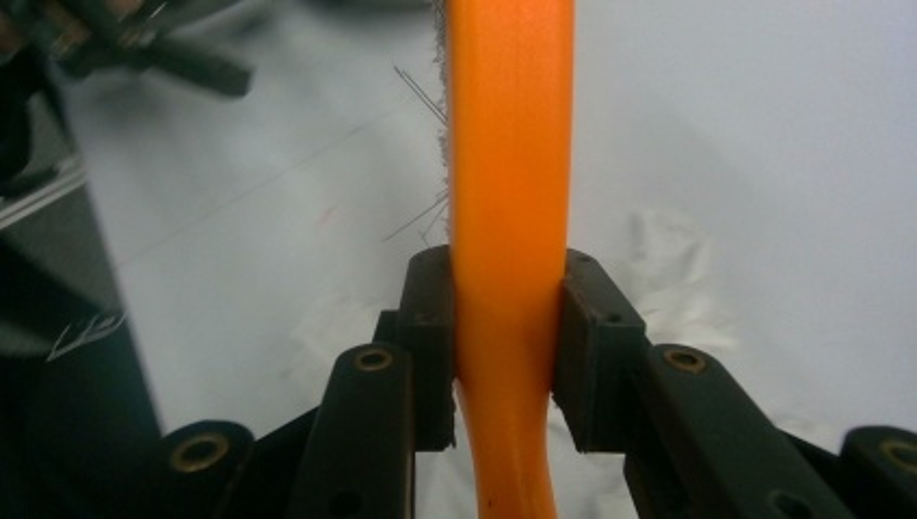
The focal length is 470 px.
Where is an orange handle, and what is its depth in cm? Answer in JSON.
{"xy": [507, 35], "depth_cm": 7.9}
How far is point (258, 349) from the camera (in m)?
0.23
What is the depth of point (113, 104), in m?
0.30
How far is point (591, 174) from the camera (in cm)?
24.5
